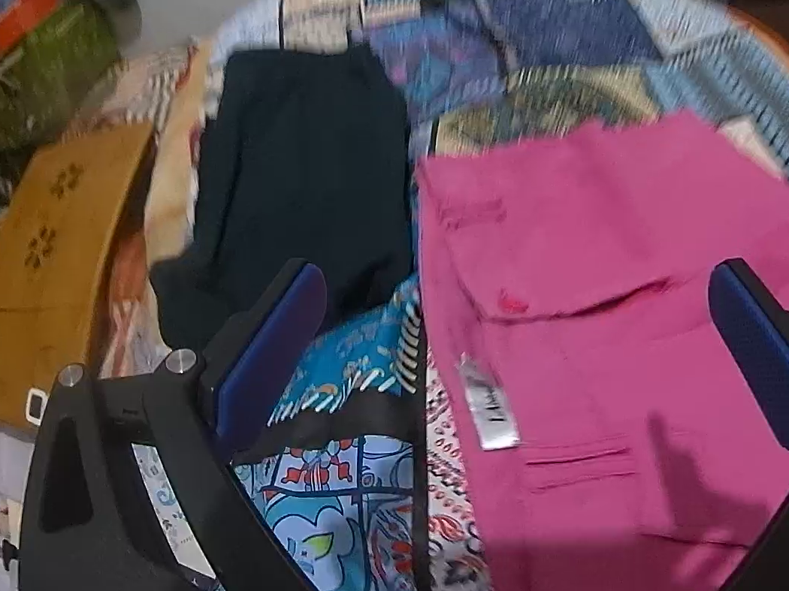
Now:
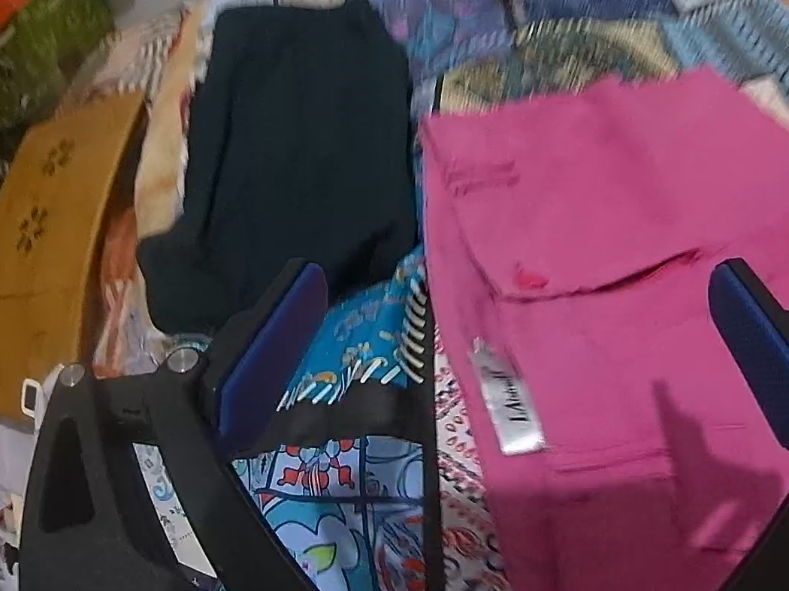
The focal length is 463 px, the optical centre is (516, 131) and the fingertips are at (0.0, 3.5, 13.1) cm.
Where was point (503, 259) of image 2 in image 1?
[489, 285]
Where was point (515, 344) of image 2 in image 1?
[498, 359]
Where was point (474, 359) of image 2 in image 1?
[460, 370]
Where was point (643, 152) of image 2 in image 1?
[623, 190]
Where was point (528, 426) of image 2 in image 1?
[505, 426]
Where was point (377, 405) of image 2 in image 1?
[374, 410]
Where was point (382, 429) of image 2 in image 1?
[378, 430]
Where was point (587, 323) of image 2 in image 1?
[564, 343]
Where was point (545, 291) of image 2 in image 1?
[527, 314]
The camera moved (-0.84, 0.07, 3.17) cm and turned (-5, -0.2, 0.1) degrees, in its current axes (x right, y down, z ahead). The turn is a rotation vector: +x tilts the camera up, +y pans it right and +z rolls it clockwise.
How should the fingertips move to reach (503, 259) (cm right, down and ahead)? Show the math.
Same point in image 1: (489, 285)
Lens distortion: too large to triangulate
Depth by eye: about 25.3 cm
Right of the camera: about -0.8 cm
Down from the camera: about 7.2 cm
From the fingertips = (right, down, depth) - fingertips = (-0.8, 7.2, 25.3) - (0.0, 3.5, 13.1) = (-0.8, 3.7, 12.2) cm
Between the fingers? no
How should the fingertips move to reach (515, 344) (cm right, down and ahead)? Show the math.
Same point in image 1: (498, 359)
Lens distortion: too large to triangulate
Depth by eye: about 19.5 cm
Right of the camera: about 0.0 cm
Down from the camera: about 9.7 cm
From the fingertips = (right, down, depth) - fingertips = (0.0, 9.7, 19.5) - (0.0, 3.5, 13.1) = (0.0, 6.2, 6.4) cm
Between the fingers? no
